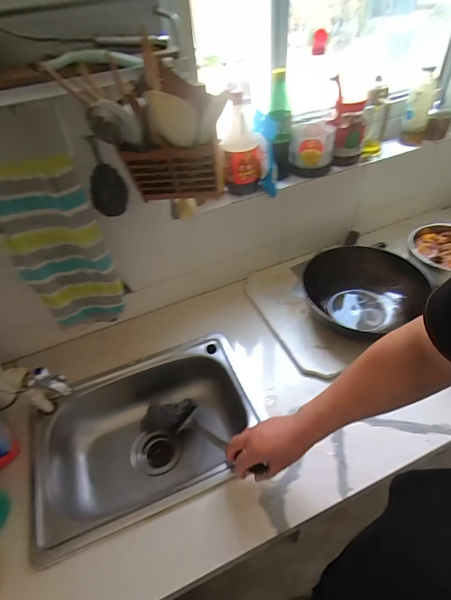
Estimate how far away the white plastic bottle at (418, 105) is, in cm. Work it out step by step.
Endpoints: (430, 66), (408, 145)
Actual size ~ 22.2 cm
Apparent size = sqrt((430 - 408)**2 + (145 - 66)**2) = 82 px
Focal length ~ 350 px
Distance = focal length * actual size / apparent size = 350 * 22.2 / 82 = 94.8 cm
